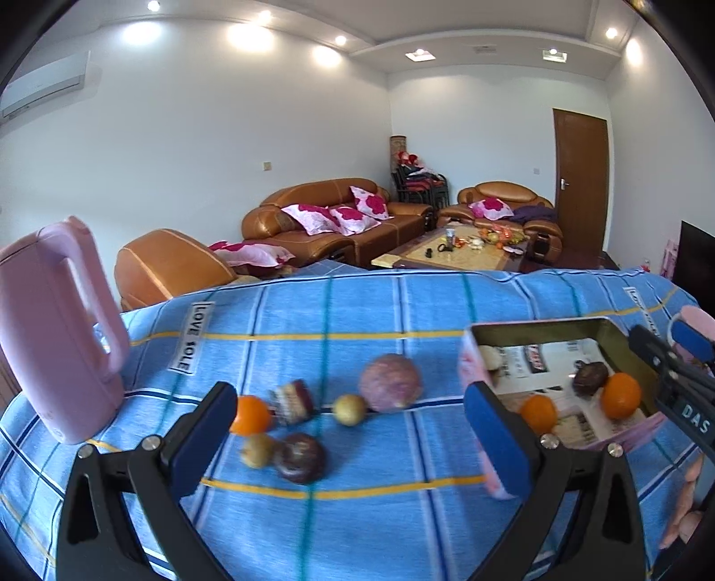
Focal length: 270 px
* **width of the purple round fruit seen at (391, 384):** 4.7 centimeters
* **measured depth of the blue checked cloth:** 13.8 centimeters
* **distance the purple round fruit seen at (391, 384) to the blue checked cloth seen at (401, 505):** 9.0 centimeters
